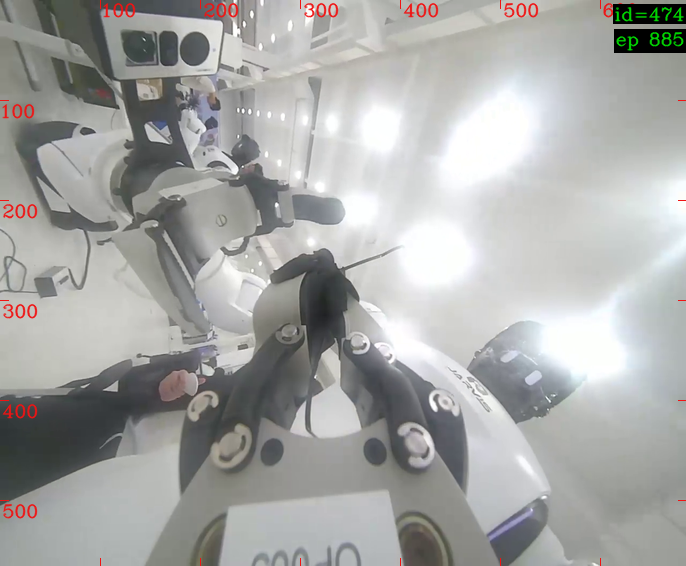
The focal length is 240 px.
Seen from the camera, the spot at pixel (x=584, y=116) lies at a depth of 270 centimetres.
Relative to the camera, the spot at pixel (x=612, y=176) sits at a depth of 258 centimetres.
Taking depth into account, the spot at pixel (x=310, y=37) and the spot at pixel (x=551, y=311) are 643 centimetres apart.
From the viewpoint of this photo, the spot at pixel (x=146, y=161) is 18 centimetres away.
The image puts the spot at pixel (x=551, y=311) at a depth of 309 centimetres.
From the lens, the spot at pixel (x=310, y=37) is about 479 centimetres away.
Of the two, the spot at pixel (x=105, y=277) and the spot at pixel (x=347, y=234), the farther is the spot at pixel (x=347, y=234).
